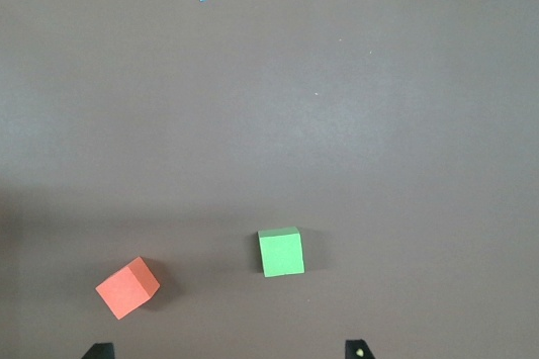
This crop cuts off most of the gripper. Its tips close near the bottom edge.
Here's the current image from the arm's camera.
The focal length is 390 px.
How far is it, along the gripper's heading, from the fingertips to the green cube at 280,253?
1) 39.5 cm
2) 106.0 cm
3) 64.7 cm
1

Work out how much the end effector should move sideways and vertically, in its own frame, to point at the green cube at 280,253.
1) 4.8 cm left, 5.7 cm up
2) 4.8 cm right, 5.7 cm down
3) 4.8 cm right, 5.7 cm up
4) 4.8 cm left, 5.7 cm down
2

